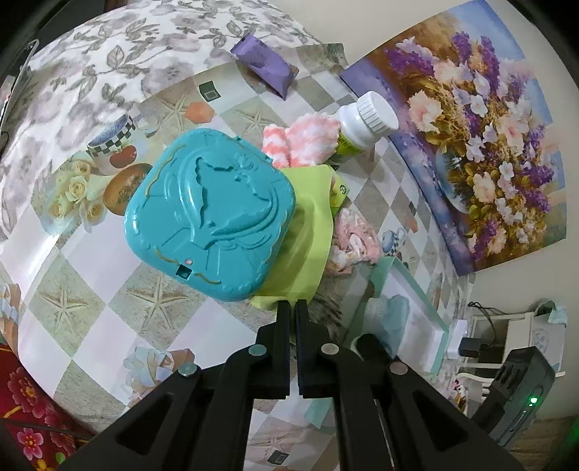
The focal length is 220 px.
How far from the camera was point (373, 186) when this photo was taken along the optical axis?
314 millimetres

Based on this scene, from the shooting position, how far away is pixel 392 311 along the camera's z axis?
0.17 m

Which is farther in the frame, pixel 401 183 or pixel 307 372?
pixel 401 183

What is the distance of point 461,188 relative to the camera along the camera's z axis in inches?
14.00

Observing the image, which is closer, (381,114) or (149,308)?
(149,308)

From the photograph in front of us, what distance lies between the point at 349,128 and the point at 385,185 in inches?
6.38

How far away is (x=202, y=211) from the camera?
0.10 metres

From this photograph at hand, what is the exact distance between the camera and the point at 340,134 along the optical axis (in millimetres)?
212

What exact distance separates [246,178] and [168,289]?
4.50 inches

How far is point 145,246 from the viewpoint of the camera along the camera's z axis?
0.09 m

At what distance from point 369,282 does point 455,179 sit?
0.32 metres

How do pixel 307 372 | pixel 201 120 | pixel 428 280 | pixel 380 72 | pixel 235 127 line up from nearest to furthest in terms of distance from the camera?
pixel 307 372, pixel 201 120, pixel 235 127, pixel 380 72, pixel 428 280

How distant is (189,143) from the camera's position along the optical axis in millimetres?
97

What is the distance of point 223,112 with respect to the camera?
0.20 metres

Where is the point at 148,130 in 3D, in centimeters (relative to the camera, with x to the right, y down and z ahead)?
(-13.0, -11.0, 15.6)

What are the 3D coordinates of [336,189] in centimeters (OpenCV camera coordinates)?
(5.3, -6.5, 23.6)

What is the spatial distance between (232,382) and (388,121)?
0.24 metres

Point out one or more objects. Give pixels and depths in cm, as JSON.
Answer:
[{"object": "teal plastic case", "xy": [208, 214], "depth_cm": 9.8}, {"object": "lime green cloth", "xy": [308, 232], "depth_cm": 14.4}]
